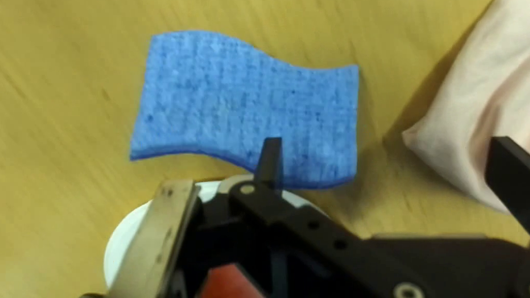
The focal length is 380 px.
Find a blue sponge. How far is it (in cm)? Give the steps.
Location: (227, 98)
Opposite edges: (142, 90), (355, 129)
Apparent size = sqrt((355 - 142)^2 + (129 - 90)^2) = 217 px
Real size ≈ 10.8 cm
Distance from the camera = focal length * real size / apparent size = 380 * 10.8 / 217 = 18.9 cm
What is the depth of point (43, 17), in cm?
19.4
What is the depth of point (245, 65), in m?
0.197
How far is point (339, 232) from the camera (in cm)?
8.9
